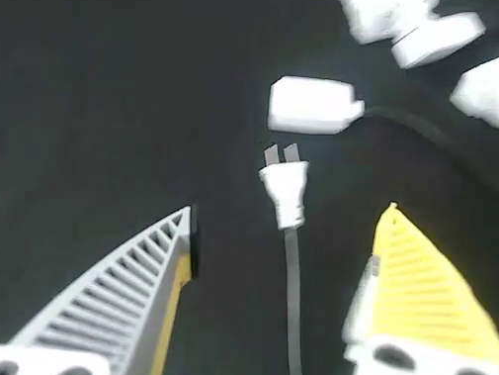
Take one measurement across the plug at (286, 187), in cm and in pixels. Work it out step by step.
Real size ≈ 2.3 cm
Edge pixels: (265, 187), (304, 187)
Size in the image = 304 - 265 = 39 px
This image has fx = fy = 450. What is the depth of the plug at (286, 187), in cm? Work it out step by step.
Distance from the camera = focal length · real size / size in the image = 450 · 2.3 / 39 = 26.5 cm
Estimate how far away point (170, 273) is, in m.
0.102
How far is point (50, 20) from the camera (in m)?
0.344
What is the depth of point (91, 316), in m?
0.086
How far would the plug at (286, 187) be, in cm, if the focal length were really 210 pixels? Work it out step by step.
Distance from the camera = focal length · real size / size in the image = 210 · 2.3 / 39 = 12.4 cm
